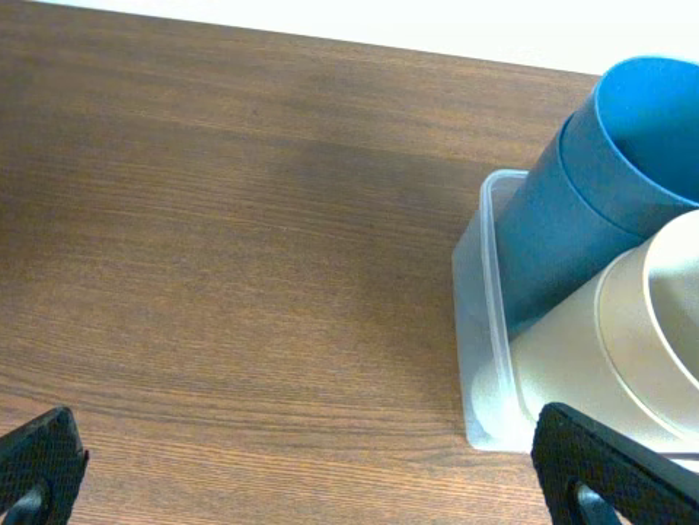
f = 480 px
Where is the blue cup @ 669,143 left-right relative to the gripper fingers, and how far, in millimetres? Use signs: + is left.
-201
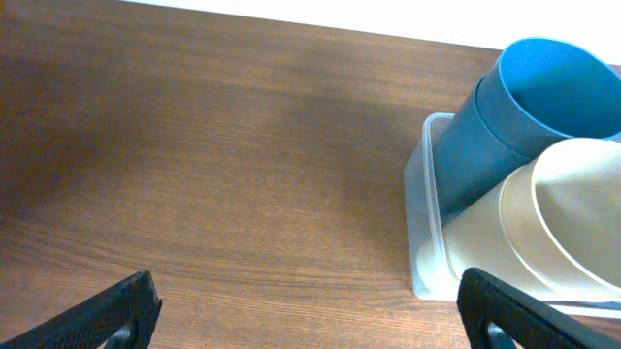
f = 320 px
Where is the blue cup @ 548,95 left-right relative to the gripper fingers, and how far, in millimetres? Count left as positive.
-201
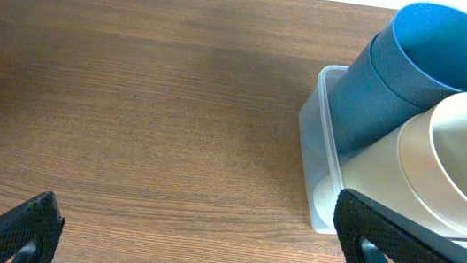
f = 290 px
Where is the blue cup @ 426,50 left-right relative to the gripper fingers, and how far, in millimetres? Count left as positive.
-210
